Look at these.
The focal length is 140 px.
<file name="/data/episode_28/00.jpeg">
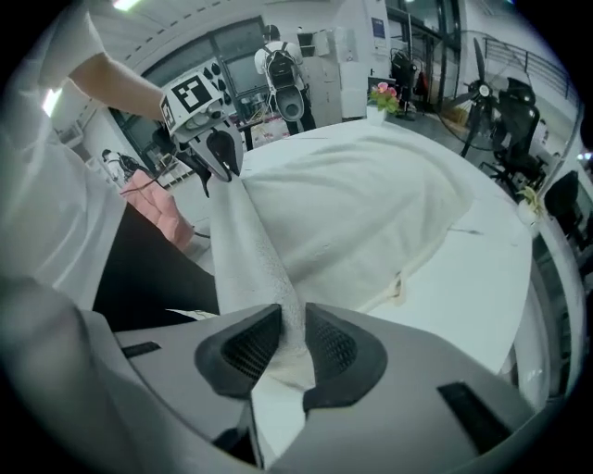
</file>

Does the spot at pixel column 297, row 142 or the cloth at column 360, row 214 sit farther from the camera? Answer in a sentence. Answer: In terms of distance to the camera, between the spot at pixel column 297, row 142 and the cloth at column 360, row 214 the larger belongs to the spot at pixel column 297, row 142.
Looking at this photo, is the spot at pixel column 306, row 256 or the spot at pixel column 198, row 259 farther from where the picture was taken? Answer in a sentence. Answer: Between the spot at pixel column 306, row 256 and the spot at pixel column 198, row 259, the greater distance from the camera belongs to the spot at pixel column 198, row 259.
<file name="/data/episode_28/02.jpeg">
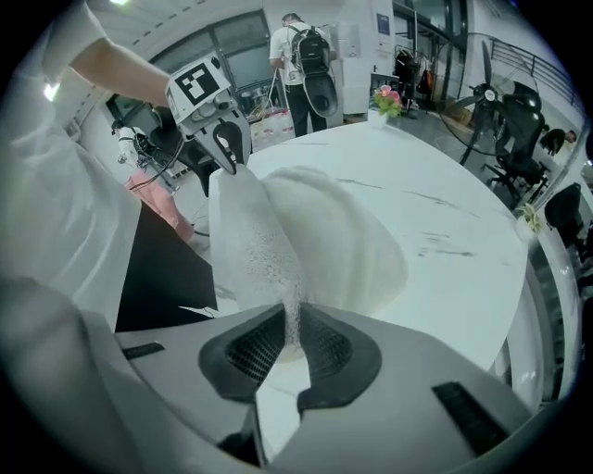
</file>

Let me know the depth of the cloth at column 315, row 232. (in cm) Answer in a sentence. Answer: From where the picture was taken, the cloth at column 315, row 232 is about 20.6 cm away.
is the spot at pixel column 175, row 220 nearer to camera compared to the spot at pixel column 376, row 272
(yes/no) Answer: No
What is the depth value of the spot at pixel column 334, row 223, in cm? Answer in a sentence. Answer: Judging by eye, the spot at pixel column 334, row 223 is 21.1 cm from the camera.
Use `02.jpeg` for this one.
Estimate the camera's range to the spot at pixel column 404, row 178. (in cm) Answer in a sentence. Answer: The spot at pixel column 404, row 178 is at a depth of 24.3 cm.
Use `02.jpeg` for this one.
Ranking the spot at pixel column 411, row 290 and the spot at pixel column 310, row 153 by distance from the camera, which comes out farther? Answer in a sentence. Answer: Given the spot at pixel column 411, row 290 and the spot at pixel column 310, row 153, the farther one from the lens is the spot at pixel column 310, row 153.
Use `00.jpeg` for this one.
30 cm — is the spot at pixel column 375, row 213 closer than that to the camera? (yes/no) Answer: Yes
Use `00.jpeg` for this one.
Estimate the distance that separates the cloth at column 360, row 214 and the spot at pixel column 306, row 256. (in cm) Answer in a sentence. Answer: The estimated distance from the spot at pixel column 306, row 256 to the cloth at column 360, row 214 is 10.0 cm.
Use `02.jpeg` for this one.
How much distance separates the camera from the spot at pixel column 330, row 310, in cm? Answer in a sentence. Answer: The spot at pixel column 330, row 310 lies at roughly 9.5 cm from the camera.
